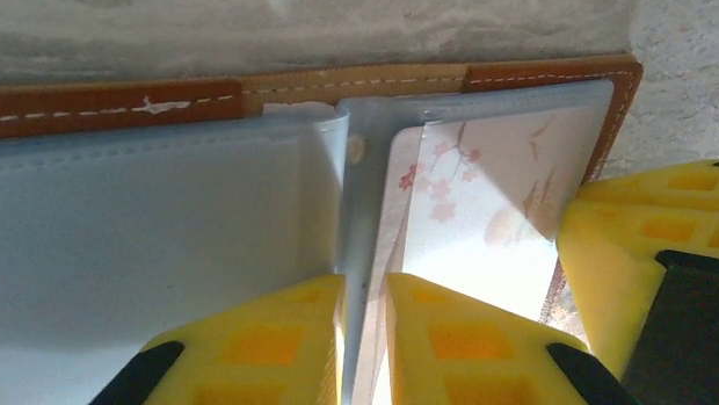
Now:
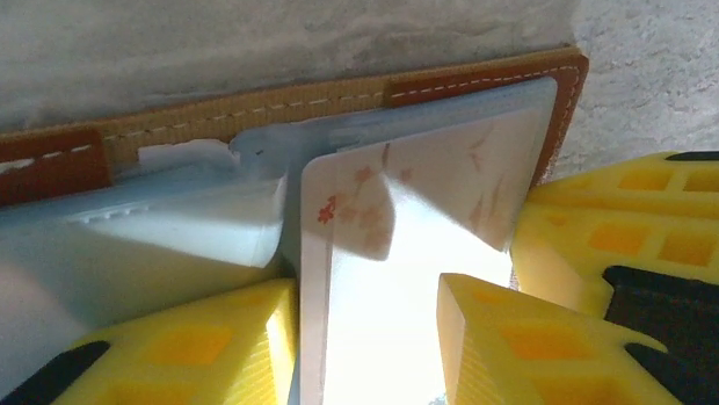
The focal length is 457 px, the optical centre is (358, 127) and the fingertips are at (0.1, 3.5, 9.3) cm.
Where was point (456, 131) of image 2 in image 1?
[521, 119]
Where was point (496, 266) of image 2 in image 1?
[542, 252]
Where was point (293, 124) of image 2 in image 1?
[386, 98]
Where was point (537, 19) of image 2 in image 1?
[599, 25]
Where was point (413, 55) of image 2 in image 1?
[489, 48]
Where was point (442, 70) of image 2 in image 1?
[514, 63]
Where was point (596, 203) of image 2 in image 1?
[645, 200]
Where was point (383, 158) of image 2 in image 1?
[458, 136]
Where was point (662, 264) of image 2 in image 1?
[712, 250]
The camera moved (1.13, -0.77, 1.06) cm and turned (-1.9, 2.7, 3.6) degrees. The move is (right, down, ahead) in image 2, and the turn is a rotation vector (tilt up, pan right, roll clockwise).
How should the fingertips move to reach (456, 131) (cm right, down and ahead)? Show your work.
In image 1: (521, 119)
Lens distortion: small
With the camera's turn undone = (521, 119) rotated by (1.9, -2.7, -3.6) degrees = (496, 95)
Shift in x = 496 − 456 = 40 px
Pixels from centre = 496 − 358 = 138 px
Depth = (focal length × move right − pixels from centre × move ahead) ÷ shift = (457 × 1.13 − 138 × 1.06) ÷ 40 = (516.41 − 146.28) ÷ 40 = 370.13 ÷ 40 = 9.3 cm
Right of the camera = (x − centre x) × depth ÷ focal length = (456 − 358) × 9.3 ÷ 457 = 2.0 cm
Down from the camera = (y − centre y) × depth ÷ focal length = (131 − 127) × 9.3 ÷ 457 = 0.1 cm
From the fingertips = (right, down, depth) − fingertips = (2.0, 0.1, 9.3) − (0.1, 3.5, 9.3) = (1.9, -3.4, 0.0) cm
Between the fingers? no
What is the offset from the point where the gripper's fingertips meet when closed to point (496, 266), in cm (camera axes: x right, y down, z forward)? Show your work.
In image 1: (542, 252)
Lens distortion: small
With the camera's turn undone = (542, 252) rotated by (1.9, -2.7, -3.6) degrees = (523, 223)
Shift in y = 223 − 266 = -43 px
Pixels from centre = 223 − 127 = 96 px
Depth = (focal length × move down − pixels from centre × move ahead) ÷ shift = (457 × (-0.77) − 96 × 1.06) ÷ (-43) = (-351.89 − 101.76) ÷ (-43) = -453.65 ÷ (-43) = 10.5 cm
Right of the camera = (x − centre x) × depth ÷ focal length = (496 − 358) × 10.5 ÷ 457 = 3.2 cm
Down from the camera = (y − centre y) × depth ÷ focal length = (266 − 127) × 10.5 ÷ 457 = 3.2 cm
From the fingertips = (right, down, depth) − fingertips = (3.2, 3.2, 10.5) − (0.1, 3.5, 9.3) = (3.1, -0.3, 1.2) cm
Between the fingers? maybe
